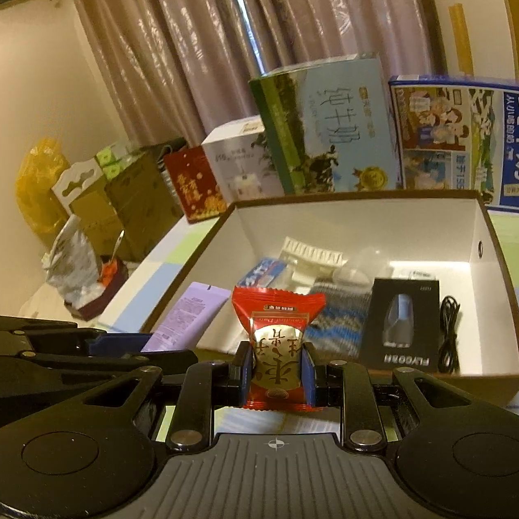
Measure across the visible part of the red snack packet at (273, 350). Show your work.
True size ≈ 5.9 cm
Edges: (268, 409), (279, 290)
Size in the image = √((279 - 268)² + (409 - 290)²) = 120 px
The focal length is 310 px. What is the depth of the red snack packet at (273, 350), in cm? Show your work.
Depth = focal length × true size / size in the image = 310 × 5.9 / 120 = 15.2 cm
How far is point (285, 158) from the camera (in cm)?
49.4
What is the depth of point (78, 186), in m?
1.258
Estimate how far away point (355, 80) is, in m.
0.360
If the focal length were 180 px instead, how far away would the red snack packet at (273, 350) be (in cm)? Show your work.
Depth = focal length × true size / size in the image = 180 × 5.9 / 120 = 8.8 cm
